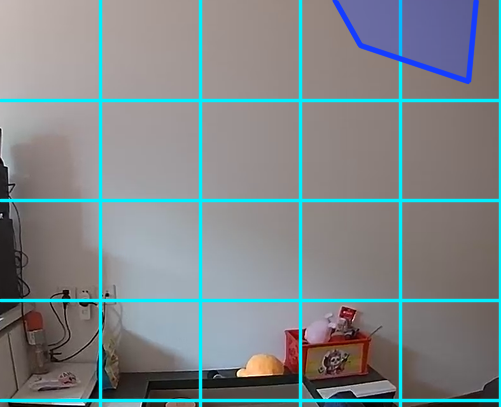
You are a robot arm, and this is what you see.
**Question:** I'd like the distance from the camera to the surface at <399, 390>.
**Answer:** Depth: 1.79 m.

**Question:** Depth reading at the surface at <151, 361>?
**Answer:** Close to 1.55 m.

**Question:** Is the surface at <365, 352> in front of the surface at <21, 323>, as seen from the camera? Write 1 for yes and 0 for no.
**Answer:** 0

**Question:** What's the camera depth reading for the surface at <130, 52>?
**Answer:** It's about 1.66 m away.

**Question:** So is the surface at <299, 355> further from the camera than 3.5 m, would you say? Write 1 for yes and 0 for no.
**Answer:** 0

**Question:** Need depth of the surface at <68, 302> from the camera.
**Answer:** Depth: 1.48 m.

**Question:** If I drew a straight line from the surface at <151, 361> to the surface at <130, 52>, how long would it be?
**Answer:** 1.40 m or so.

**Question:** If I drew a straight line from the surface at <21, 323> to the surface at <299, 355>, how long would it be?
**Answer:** It comes to 1.13 m.

